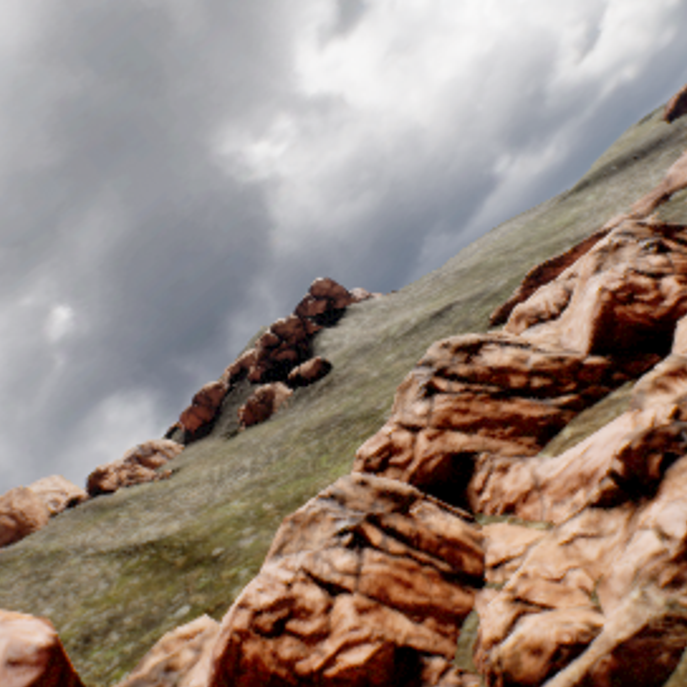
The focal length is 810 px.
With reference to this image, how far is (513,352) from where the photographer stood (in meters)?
52.0

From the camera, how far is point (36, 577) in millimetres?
72427

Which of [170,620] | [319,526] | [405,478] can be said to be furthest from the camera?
[170,620]

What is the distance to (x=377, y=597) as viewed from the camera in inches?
1336

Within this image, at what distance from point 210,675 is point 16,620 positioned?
62.1 ft

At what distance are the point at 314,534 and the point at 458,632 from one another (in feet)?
25.4

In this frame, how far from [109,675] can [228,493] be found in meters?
23.8

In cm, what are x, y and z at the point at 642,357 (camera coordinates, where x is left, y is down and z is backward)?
(-1741, 65, -4848)

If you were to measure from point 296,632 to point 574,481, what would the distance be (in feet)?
46.8

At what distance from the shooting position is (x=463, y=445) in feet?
153

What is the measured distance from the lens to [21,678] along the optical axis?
44.1 feet

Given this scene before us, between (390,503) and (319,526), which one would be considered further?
(390,503)

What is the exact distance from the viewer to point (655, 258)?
5283 centimetres

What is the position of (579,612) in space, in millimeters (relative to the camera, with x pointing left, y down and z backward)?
(-8285, 9422, -29931)

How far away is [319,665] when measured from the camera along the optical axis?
31579mm

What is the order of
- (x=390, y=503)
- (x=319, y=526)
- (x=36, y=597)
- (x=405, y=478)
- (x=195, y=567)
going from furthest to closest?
1. (x=36, y=597)
2. (x=195, y=567)
3. (x=405, y=478)
4. (x=390, y=503)
5. (x=319, y=526)

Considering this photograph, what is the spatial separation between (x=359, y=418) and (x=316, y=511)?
34.6 meters

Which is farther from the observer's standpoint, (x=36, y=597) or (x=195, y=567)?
(x=36, y=597)

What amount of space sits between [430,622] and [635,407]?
13758mm

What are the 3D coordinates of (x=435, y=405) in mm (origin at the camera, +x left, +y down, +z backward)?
(-5444, 3586, -49564)

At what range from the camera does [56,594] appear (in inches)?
2623

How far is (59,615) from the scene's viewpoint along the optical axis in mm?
62248

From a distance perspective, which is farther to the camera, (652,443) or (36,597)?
(36,597)
